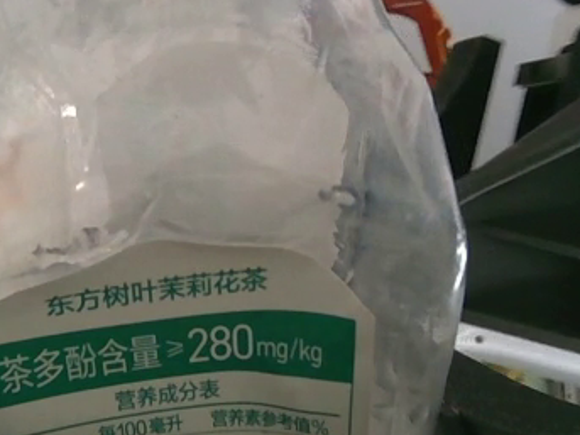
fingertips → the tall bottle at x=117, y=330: 8 centimetres.
